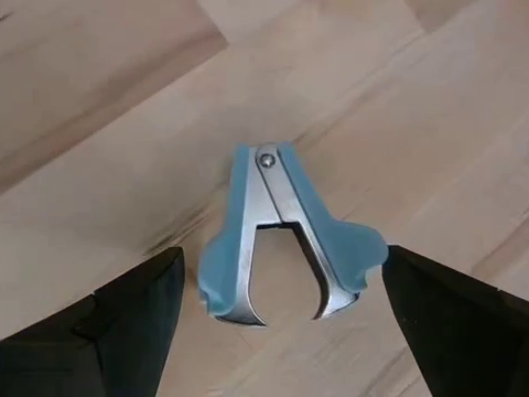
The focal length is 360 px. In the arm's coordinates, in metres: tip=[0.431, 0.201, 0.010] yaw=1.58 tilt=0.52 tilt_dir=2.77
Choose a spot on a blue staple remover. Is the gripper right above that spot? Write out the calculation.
Blue staple remover: at (274, 200)
Spot straight below the gripper: (274, 258)
Error right in the image: about -0.005 m
Error up in the image: about 0.018 m
Image right, in the arm's axes = (cos(yaw), sin(yaw)) = (cos(1.58), sin(1.58)) = (-0.009, 1.000)
Image up, in the arm's axes = (-sin(yaw), cos(yaw)) = (-1.000, -0.009)
Move = error right * image right + error up * image up = -0.005 * (-0.009, 1.000) + 0.018 * (-1.000, -0.009) = (-0.018, -0.005) m
Target = tip + move = (0.431, 0.201) + (-0.018, -0.005) = (0.413, 0.196) m
Length of the move = sqrt((-0.018)^2 + (-0.005)^2) = 0.019 m
Lined up (within 0.02 m)? 0.019 < 0.02, so yes
